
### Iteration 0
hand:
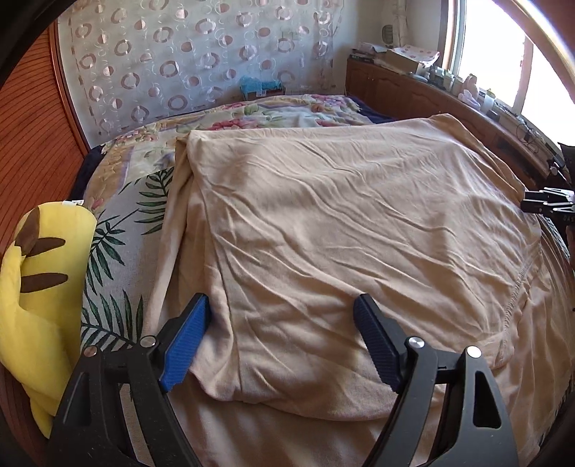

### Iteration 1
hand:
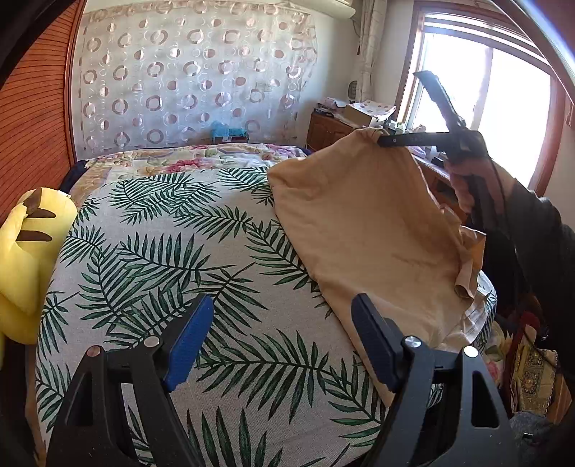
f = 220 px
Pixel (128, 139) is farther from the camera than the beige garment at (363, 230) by 118.5 cm.
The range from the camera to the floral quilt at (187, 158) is 107.8 cm.
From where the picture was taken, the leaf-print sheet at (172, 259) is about 21.8 cm away.
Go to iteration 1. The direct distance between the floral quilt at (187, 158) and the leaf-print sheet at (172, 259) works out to 105.8 cm.
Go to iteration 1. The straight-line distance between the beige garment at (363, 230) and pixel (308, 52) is 222.8 cm.
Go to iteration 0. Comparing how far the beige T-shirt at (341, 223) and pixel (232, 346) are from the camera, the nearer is pixel (232, 346).
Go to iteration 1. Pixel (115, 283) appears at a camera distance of 17.7 cm.
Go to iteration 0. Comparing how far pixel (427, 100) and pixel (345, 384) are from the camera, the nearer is pixel (345, 384).
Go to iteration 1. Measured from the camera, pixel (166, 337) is 7.4 cm away.
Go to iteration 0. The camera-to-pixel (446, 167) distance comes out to 20.5 cm.
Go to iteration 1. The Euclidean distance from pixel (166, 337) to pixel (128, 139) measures 213.3 cm.
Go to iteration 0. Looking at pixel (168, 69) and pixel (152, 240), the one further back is pixel (168, 69).
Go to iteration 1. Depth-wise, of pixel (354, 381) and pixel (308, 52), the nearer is pixel (354, 381).
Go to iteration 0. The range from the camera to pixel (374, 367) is 9.4 cm.
